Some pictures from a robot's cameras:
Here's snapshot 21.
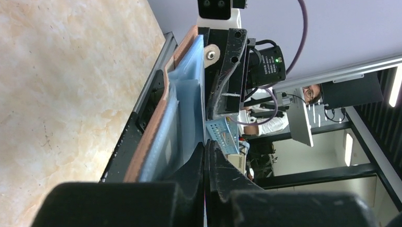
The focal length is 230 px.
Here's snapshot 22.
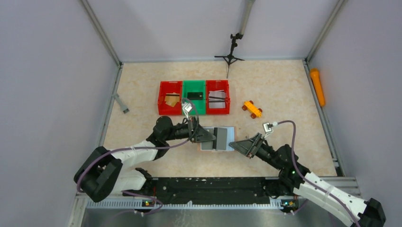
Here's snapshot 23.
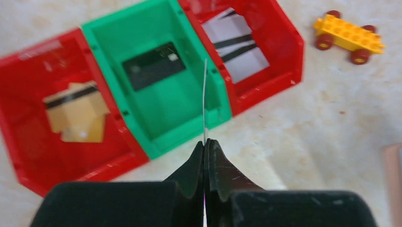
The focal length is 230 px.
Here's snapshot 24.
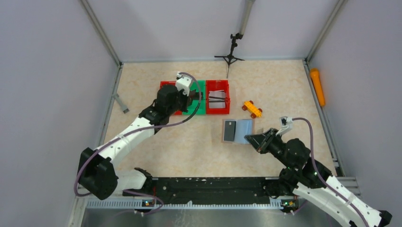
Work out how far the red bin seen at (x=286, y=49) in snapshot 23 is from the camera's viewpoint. I'd say 0.310 metres.
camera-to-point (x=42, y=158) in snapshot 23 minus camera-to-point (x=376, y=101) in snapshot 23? Approximately -0.087 metres.
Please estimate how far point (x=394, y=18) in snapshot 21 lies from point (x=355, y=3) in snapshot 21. It comes to 0.137 metres.
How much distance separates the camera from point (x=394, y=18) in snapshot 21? 0.633 metres from the camera.
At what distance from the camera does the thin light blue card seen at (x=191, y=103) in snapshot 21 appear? The camera is 0.134 metres from the thin light blue card seen at (x=191, y=103) in snapshot 21.
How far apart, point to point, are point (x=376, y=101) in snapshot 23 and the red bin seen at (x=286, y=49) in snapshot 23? Best guess: 0.188 metres.
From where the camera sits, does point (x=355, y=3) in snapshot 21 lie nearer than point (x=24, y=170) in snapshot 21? no
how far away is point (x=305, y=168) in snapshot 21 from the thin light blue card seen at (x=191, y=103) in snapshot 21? It's about 5.429 metres.
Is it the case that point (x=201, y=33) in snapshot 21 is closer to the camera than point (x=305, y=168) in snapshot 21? yes
